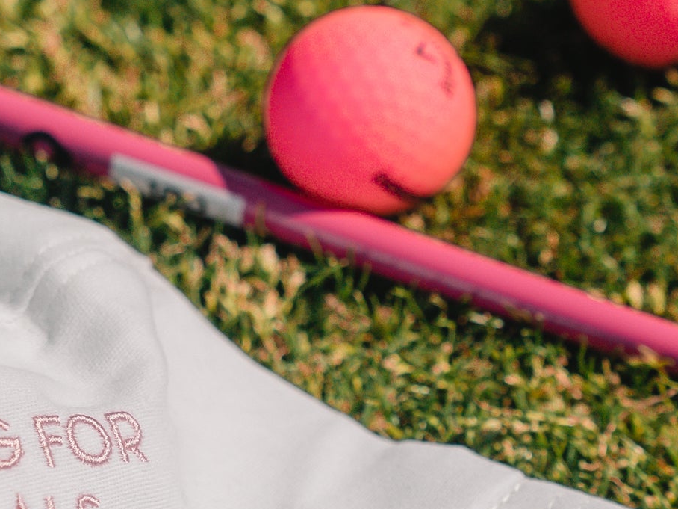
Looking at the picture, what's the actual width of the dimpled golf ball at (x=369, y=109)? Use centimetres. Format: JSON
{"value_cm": 4.3}

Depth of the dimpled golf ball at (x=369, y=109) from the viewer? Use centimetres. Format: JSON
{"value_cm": 32.8}

